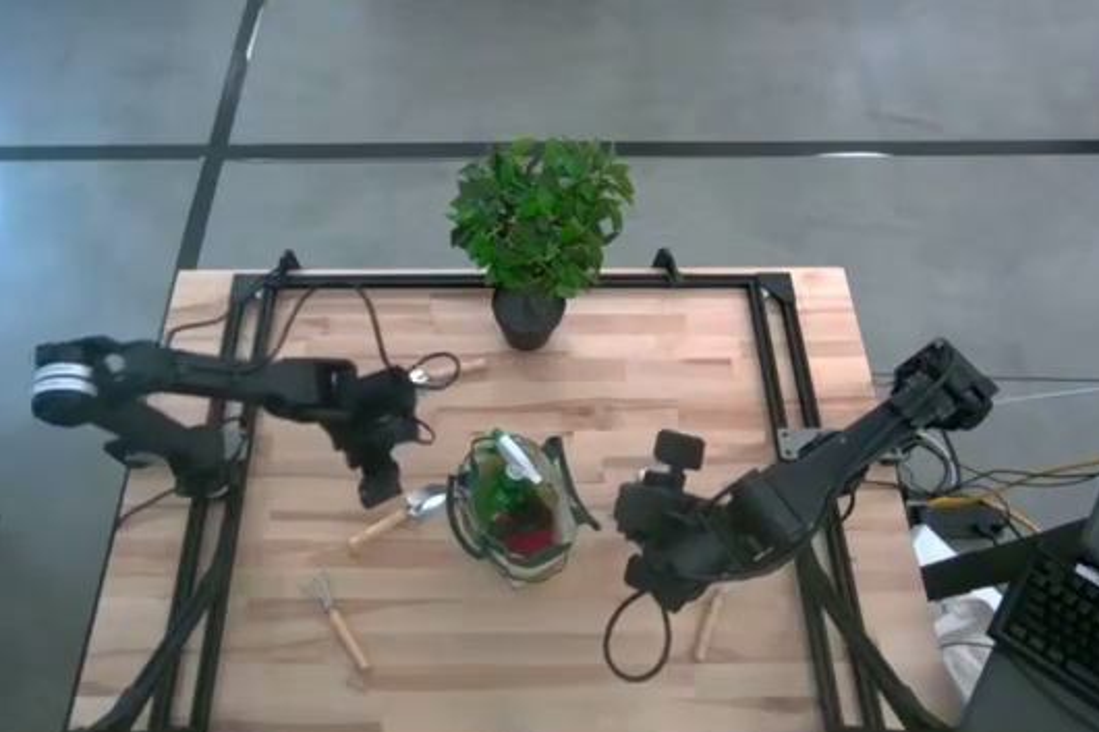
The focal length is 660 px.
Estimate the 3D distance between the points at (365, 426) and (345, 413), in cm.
8.0
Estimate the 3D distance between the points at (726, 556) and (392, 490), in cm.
42.8
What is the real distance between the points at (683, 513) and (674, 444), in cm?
8.2
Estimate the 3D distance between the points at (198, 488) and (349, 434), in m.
0.25
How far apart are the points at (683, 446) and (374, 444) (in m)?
0.41
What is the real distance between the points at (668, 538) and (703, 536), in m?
0.07
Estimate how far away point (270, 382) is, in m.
0.77
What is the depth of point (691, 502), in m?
0.71
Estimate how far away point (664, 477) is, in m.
0.77
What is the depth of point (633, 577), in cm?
75.3
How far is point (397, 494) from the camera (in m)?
0.88
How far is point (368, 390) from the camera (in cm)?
83.2
